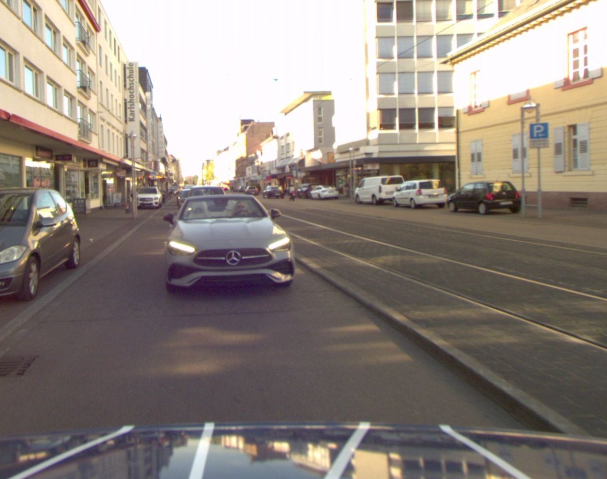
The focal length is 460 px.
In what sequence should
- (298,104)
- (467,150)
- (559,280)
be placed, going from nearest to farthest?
(559,280), (467,150), (298,104)

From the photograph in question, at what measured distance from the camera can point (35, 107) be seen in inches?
654

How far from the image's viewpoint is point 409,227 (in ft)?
52.4

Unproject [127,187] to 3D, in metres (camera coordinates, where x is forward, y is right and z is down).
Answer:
(42.68, -17.71, -5.09)

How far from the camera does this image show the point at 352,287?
7.12m

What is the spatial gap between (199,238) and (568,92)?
844 inches

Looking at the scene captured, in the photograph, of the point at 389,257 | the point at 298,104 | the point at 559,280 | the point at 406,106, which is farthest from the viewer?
the point at 298,104

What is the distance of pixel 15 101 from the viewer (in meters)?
14.6

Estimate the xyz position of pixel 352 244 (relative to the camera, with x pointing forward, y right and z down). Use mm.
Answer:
(11725, 1018, 95)

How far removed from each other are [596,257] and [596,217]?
10.6 metres

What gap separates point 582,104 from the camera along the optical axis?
21.8 metres

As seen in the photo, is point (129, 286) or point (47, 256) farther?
point (129, 286)

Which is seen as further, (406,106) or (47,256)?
(406,106)

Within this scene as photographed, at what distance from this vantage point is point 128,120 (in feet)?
144

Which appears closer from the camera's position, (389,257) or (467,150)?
(389,257)

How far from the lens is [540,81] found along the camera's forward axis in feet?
78.4

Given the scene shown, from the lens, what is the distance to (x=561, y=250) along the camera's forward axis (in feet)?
36.0

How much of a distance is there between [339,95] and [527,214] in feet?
110

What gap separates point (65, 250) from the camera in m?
7.47

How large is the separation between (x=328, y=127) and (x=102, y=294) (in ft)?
189

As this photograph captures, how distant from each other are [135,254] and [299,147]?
61.2 m

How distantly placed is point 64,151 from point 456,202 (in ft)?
61.7

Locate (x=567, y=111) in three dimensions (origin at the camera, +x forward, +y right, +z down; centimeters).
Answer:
(2258, 1117, -578)
